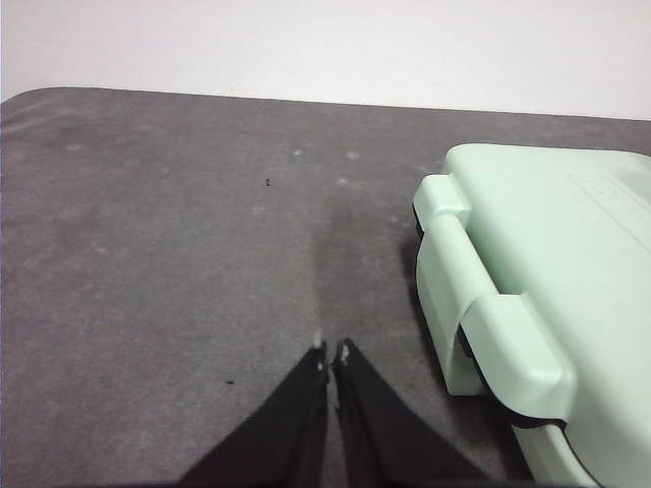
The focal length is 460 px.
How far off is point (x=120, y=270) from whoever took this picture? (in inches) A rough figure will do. 13 in from the camera.
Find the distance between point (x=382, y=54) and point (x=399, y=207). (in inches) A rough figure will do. Around 12 in.
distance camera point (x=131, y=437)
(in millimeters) Around 221 mm.
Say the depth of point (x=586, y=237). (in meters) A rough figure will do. Around 0.24 m.
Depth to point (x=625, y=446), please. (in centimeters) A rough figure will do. It's about 15 cm away.
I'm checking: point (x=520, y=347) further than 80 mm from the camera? Yes
